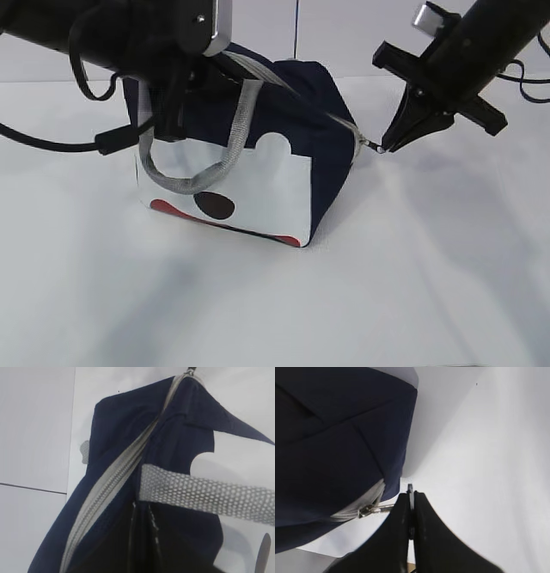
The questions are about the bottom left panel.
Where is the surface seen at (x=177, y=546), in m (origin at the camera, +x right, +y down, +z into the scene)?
(0.015, 0.030, 0.077)

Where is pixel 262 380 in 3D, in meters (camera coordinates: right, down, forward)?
(0.162, -0.108, 0.278)

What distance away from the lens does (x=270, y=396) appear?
0.267 meters

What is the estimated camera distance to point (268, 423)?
0.259m

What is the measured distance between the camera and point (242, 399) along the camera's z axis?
28.6 cm

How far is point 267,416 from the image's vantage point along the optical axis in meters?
0.262

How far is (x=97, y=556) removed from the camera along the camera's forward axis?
0.238 ft

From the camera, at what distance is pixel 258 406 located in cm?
27.1

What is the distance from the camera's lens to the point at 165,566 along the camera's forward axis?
67mm

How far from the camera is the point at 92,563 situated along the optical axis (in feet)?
0.227

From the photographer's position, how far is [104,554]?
0.246 ft
